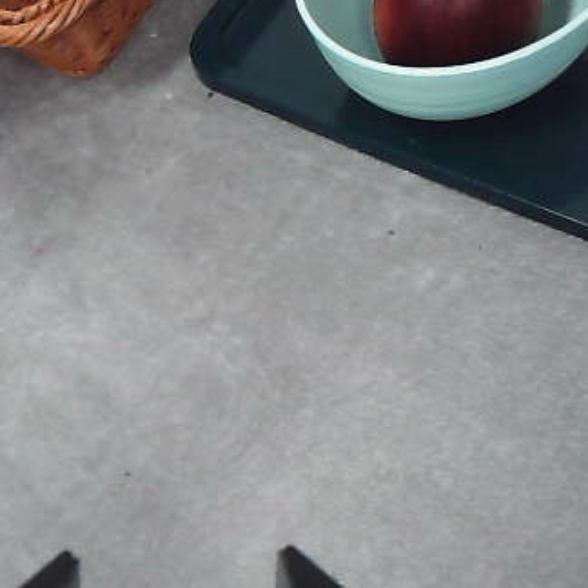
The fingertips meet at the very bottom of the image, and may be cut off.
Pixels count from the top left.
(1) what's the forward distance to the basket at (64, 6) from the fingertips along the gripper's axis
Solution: Approximately 28.4 centimeters.
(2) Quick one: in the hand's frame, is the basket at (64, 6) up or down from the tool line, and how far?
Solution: Up by 9.4 centimeters.
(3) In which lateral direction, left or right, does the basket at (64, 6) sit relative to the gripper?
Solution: Left.
